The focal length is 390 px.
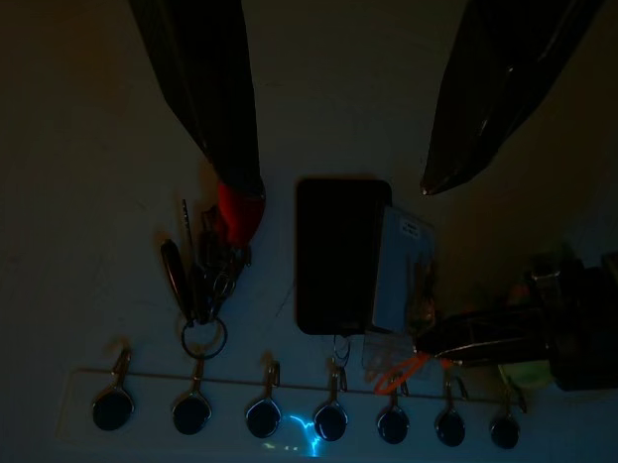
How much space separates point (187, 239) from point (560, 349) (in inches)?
8.95

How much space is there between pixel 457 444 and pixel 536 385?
0.068 metres

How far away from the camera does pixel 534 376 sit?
0.836ft

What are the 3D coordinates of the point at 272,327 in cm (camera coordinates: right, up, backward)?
(-2.5, -6.5, -26.8)

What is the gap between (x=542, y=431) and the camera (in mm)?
299

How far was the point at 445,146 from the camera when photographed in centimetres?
9.5

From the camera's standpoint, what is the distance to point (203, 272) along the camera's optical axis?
25.3 centimetres

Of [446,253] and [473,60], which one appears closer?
[473,60]

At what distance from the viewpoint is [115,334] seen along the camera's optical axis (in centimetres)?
24.5

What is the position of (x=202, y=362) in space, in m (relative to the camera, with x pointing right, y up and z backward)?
(-0.067, -0.083, -0.248)

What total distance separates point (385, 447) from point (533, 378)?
0.356ft

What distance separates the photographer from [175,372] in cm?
24.9

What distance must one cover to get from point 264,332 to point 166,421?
0.264 ft

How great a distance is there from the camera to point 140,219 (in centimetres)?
25.9

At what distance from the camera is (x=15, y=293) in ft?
0.772

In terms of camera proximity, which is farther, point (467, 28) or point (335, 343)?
point (335, 343)

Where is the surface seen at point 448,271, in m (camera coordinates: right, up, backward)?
(0.107, -0.030, -0.304)

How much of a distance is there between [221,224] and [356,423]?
0.163 meters

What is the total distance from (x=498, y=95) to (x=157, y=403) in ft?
0.823

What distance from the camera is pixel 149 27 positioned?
0.209 feet

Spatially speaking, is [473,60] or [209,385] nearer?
[473,60]
